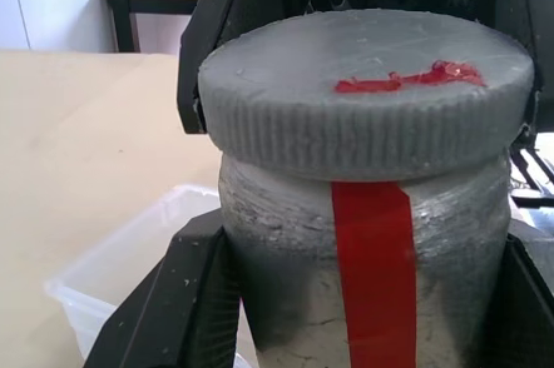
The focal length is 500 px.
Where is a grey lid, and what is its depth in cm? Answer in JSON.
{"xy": [273, 110], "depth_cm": 6.0}
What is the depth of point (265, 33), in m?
0.090
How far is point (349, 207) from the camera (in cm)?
6.3
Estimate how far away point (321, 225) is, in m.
0.065
